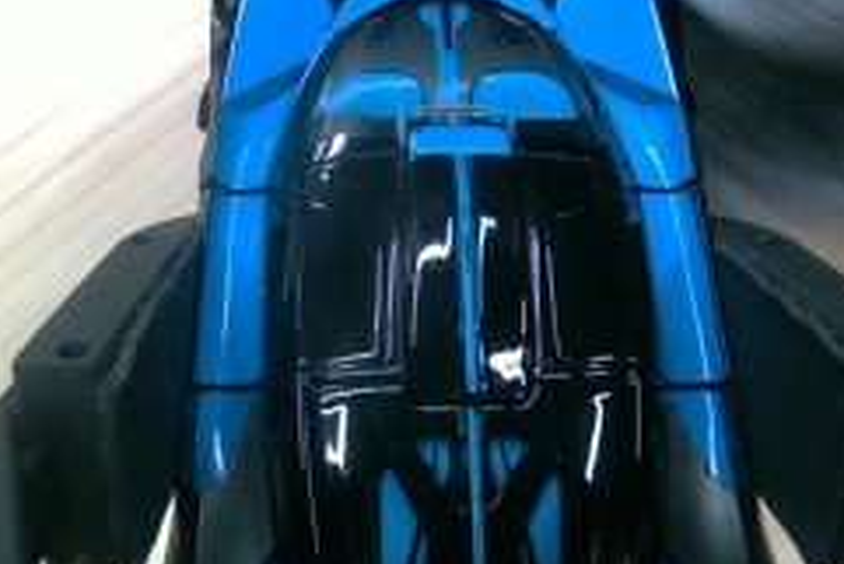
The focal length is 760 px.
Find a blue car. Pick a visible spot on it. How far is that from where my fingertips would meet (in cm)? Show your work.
Where the fingertips would meet: at (440, 268), depth ≈ 11.4 cm
Blue car: at (464, 474), depth ≈ 7.3 cm
Ahead = object depth − fingertip depth = 7.3 − 11.4 = -4.1 cm
Right of the fingertips ≈ -0.1 cm
Down from the fingertips ≈ 1.7 cm
Distance = √(ahead² + right² + down²) = √((-4.1)² + (-0.1)² + 1.7²) = 4.4 cm
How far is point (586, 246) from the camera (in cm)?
8.0
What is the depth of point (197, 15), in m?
0.206
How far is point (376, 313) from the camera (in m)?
0.078
